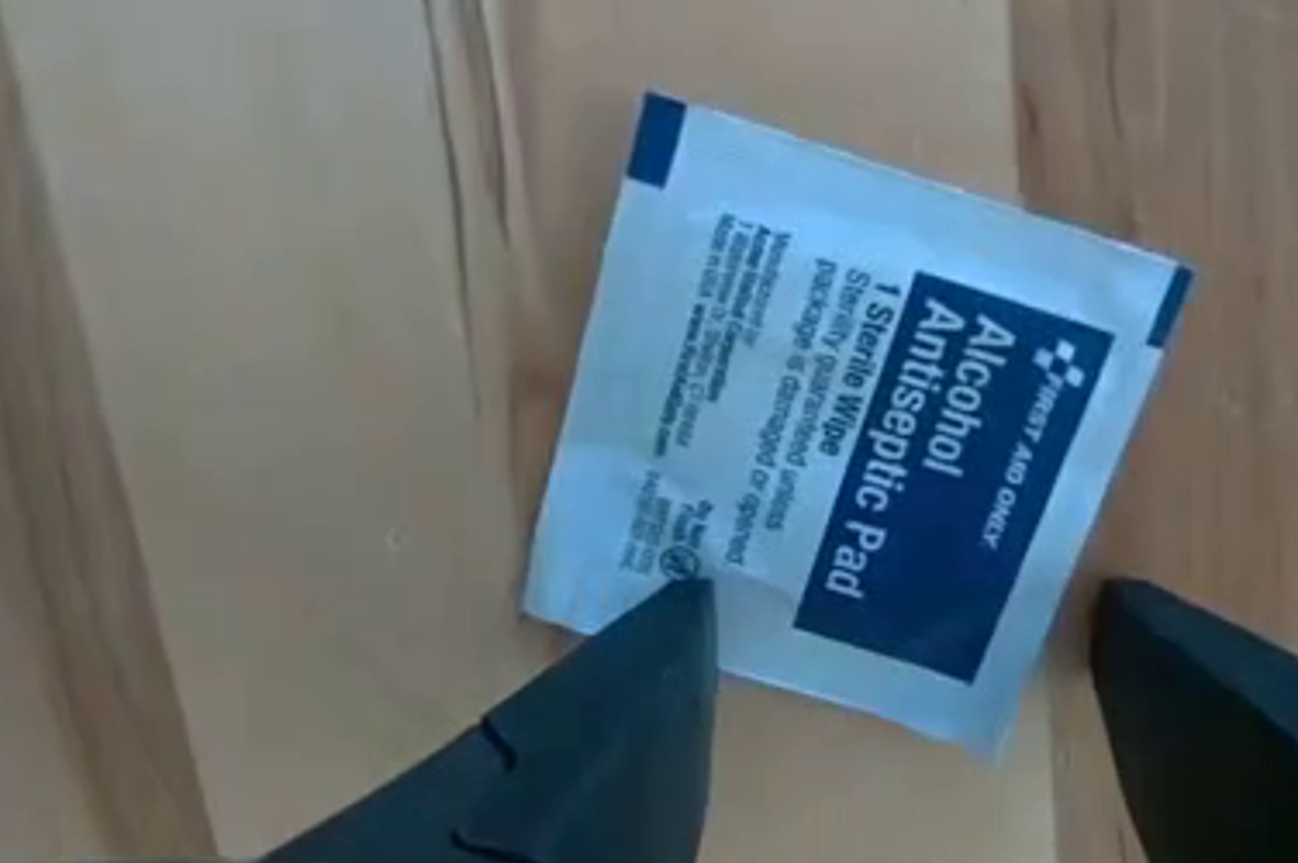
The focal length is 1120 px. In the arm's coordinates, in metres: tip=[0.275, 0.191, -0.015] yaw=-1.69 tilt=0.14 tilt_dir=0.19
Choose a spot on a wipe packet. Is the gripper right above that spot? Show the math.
Wipe packet: at (850, 419)
Spot straight below the gripper: (928, 620)
Gap right in the picture ≈ -0.007 m
Gap up in the picture ≈ 0.022 m
Picture right, in the arm's axes = (cos(yaw), sin(yaw)) = (cos(-1.69), sin(-1.69)) = (-0.119, -0.993)
Picture up, in the arm's axes = (-sin(yaw), cos(yaw)) = (0.993, -0.119)
Move = gap right × picture right + gap up × picture up = -0.007 × (-0.119, -0.993) + 0.022 × (0.993, -0.119) = (0.023, 0.004) m
Goal = tip + move = (0.275, 0.191) + (0.023, 0.004) = (0.298, 0.195) m
Length of the move = √(0.023² + 0.004²) = 0.023 m
Lined up (within 0.02 m)? 0.023 ≥ 0.02, so no
